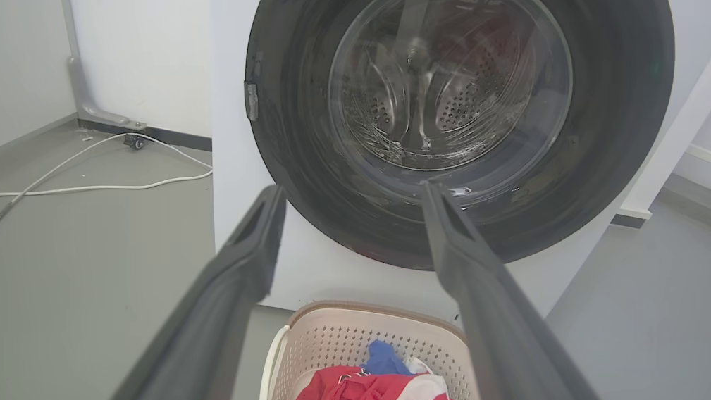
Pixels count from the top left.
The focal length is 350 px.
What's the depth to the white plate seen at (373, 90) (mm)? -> White plate not visible.
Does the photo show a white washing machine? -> Yes.
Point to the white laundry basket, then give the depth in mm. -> (344, 334), 595 mm
